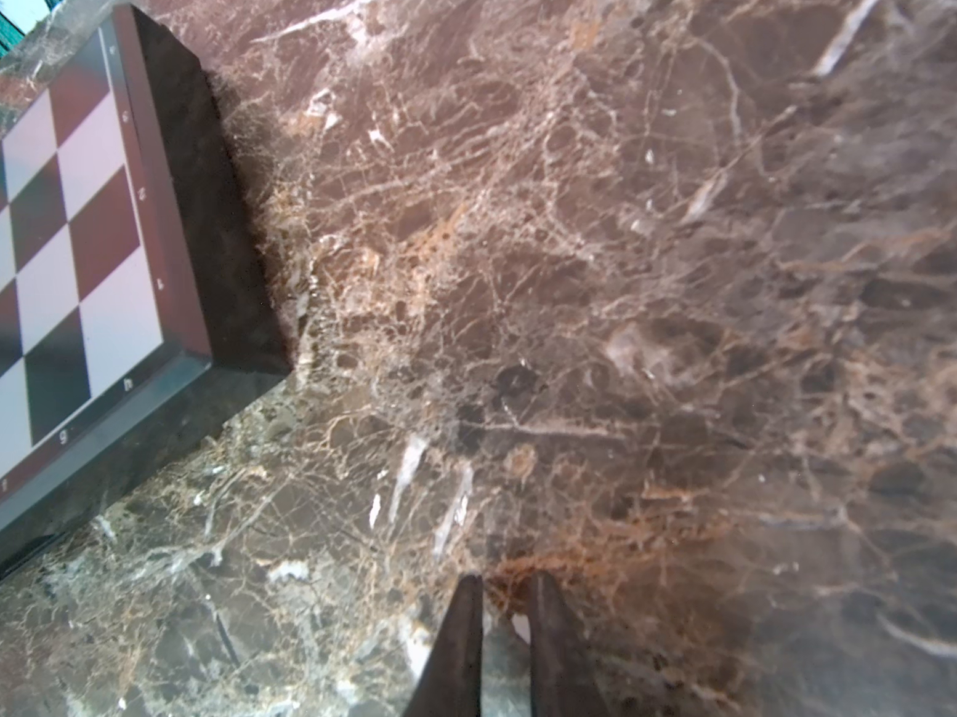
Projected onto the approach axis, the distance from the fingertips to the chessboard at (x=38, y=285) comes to 3 in.
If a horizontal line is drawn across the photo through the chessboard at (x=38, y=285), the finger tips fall below it.
